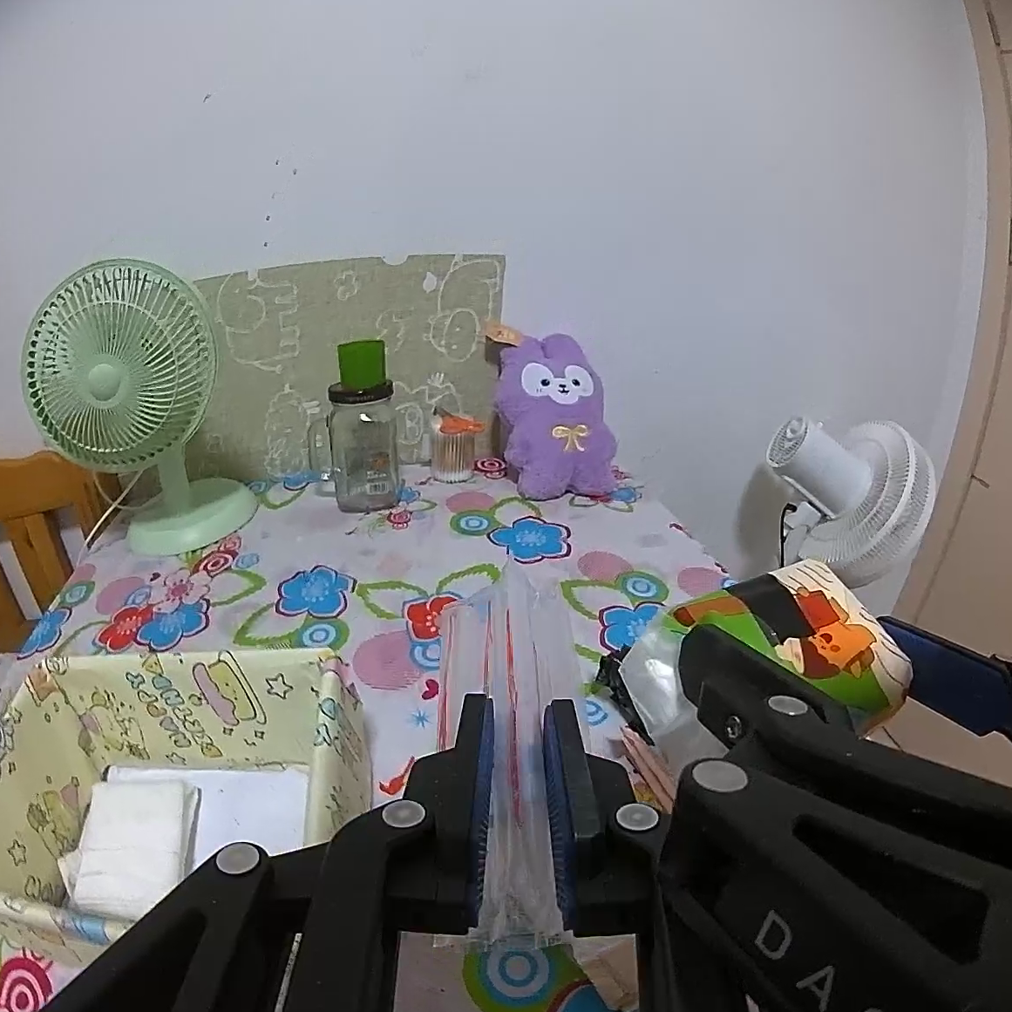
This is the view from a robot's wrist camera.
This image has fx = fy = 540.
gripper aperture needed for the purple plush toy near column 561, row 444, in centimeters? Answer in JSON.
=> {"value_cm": 11.7}
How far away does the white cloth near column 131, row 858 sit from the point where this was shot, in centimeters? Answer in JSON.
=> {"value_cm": 19.5}
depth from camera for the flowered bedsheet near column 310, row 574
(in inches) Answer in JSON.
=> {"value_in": 18.8}
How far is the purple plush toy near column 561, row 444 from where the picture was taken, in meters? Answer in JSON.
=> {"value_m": 0.601}
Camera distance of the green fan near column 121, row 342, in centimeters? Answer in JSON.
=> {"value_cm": 34.5}
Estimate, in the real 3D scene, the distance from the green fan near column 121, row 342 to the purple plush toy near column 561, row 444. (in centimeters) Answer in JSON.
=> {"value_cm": 47.7}
